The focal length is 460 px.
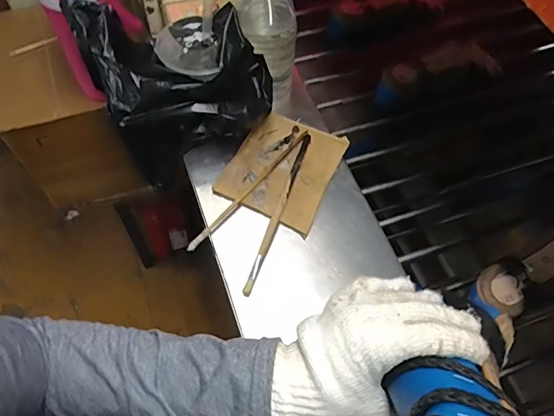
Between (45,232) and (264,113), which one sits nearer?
(264,113)

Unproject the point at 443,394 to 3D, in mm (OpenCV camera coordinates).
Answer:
(91, 102, 251)

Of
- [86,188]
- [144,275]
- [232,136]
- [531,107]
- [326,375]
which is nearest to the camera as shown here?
[326,375]

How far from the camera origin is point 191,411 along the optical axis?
324 mm

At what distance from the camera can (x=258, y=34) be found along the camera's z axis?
27.72 inches

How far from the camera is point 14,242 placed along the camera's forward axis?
1.60 meters

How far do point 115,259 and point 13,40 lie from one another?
2.481 feet

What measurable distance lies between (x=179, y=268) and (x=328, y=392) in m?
1.23

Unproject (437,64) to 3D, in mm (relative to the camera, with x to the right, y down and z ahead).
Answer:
(286, -256, 829)

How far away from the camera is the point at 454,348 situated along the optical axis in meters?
0.29

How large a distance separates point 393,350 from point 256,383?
0.09 metres

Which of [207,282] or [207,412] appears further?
[207,282]

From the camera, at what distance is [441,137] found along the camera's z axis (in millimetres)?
923

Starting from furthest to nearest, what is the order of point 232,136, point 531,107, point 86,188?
point 86,188, point 531,107, point 232,136

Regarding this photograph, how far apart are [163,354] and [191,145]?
0.45 metres

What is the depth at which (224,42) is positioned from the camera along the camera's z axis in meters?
0.64

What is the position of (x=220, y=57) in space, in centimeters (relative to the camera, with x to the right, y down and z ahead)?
(-7.8, -20.7, 64.0)

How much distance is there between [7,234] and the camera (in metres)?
1.60

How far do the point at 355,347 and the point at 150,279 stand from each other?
1314mm

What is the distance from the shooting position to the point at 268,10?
27.22 inches

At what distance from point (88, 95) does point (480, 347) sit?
766 millimetres

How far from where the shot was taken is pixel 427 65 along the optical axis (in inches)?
32.59

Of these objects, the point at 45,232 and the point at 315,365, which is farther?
the point at 45,232
